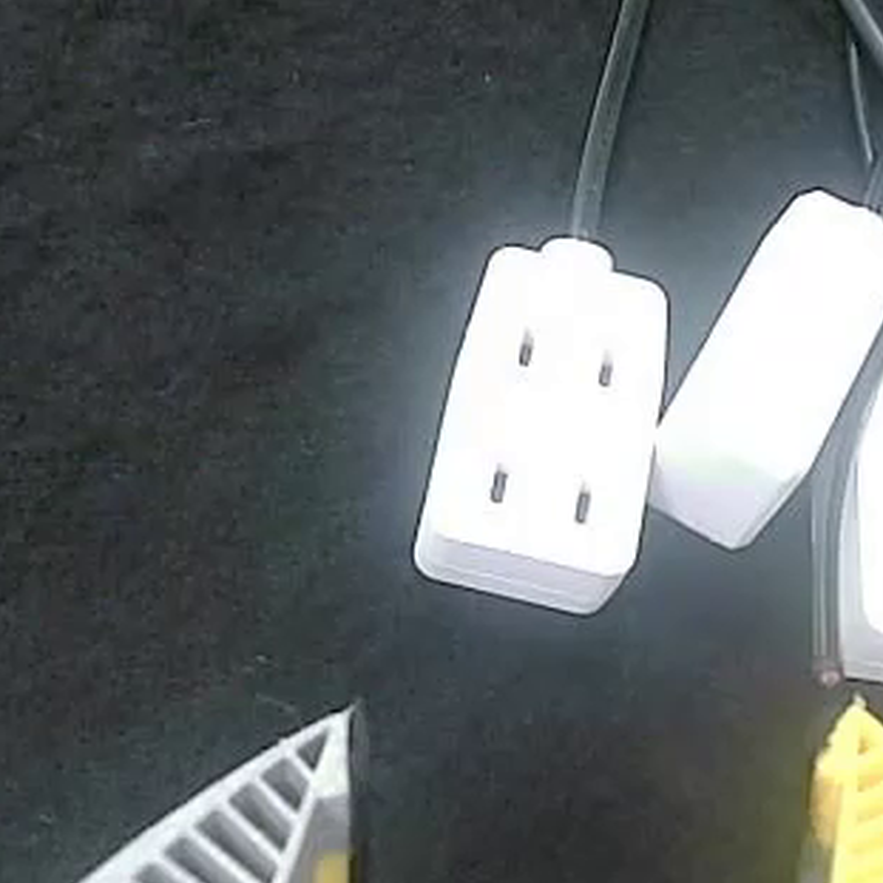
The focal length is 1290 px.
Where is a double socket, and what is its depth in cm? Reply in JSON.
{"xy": [535, 424], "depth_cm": 17.8}
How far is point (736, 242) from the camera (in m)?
0.219
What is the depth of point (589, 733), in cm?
18.7
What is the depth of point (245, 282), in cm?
20.0
